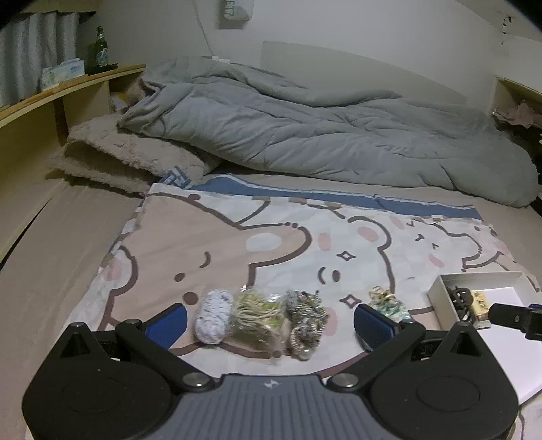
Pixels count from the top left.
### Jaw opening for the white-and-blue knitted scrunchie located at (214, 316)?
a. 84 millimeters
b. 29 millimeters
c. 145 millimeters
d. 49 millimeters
d

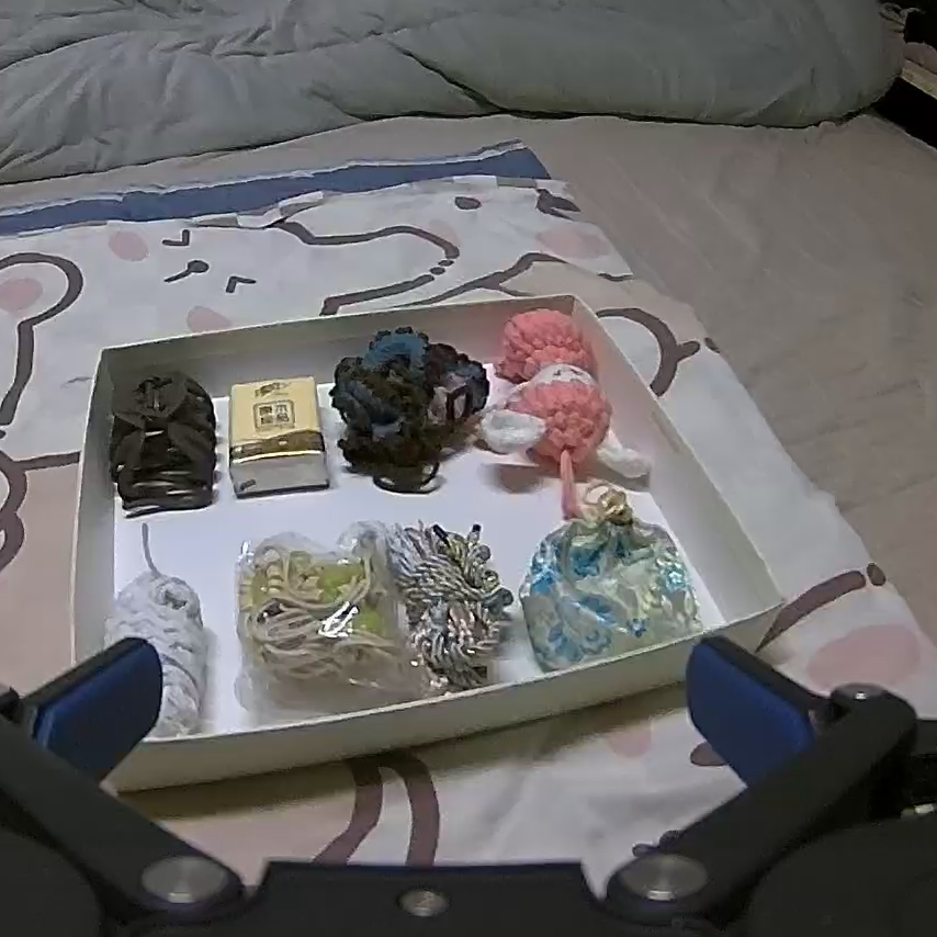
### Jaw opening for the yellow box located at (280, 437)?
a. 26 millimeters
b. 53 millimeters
b

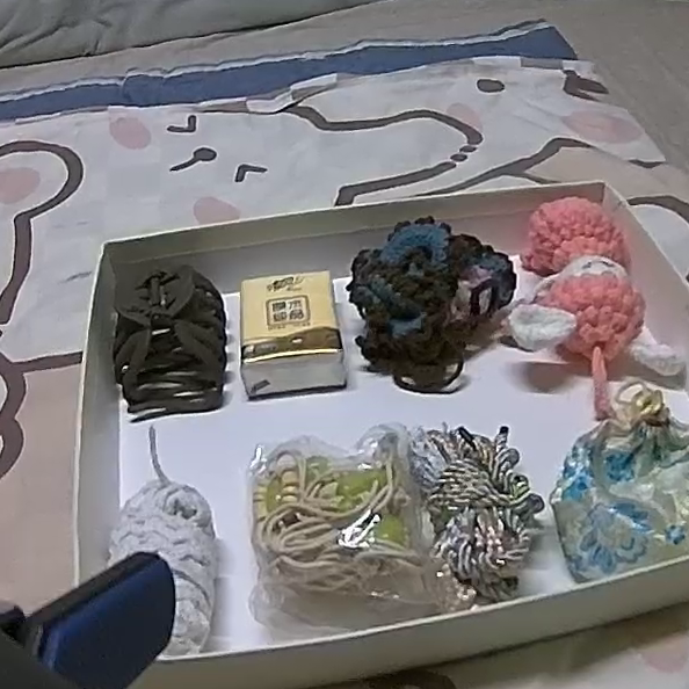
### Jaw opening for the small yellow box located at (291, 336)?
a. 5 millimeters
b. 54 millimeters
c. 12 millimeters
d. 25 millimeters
b

